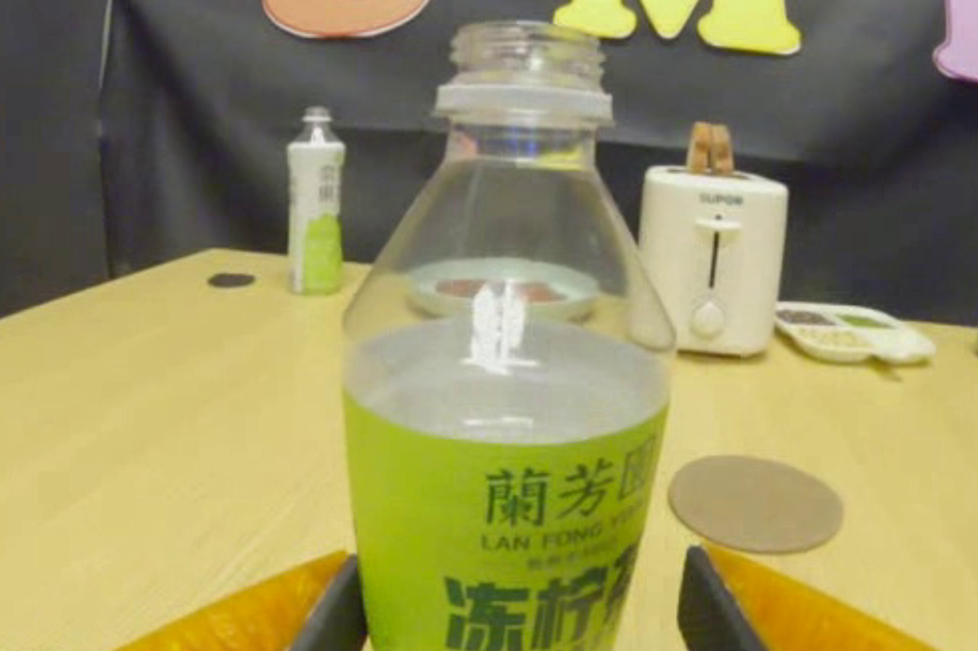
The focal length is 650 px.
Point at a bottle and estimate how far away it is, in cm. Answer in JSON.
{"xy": [511, 338], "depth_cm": 9.5}
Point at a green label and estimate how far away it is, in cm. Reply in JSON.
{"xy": [493, 522], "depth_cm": 9.4}
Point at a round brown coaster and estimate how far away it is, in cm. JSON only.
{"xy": [751, 502], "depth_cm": 28.8}
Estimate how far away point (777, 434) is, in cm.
37.1
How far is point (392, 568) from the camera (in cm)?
10.3
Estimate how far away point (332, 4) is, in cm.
77.7
